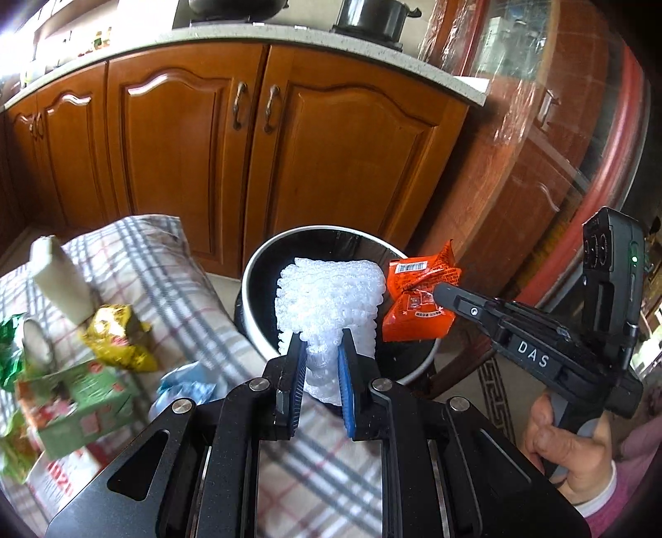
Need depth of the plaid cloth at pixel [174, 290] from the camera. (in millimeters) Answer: 207
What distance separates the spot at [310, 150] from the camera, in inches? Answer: 20.7
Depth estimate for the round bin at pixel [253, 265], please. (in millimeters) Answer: 240
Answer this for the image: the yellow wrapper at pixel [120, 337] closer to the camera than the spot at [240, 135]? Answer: yep
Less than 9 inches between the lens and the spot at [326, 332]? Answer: yep
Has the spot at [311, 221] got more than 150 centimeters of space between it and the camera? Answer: nope
